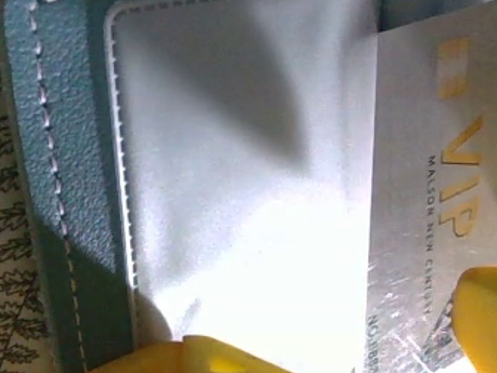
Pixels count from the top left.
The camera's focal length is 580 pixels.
Prompt: To push the stitched teal cover near (53, 14) off the farther of the photo's left and right edges, which side of it do I poke, right or left? Answer in JSON.
Response: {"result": "left"}

Prompt: If the photo were flipped horizontally, which side would the stitched teal cover near (53, 14) be on, right or left? Answer in JSON.
Response: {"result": "right"}

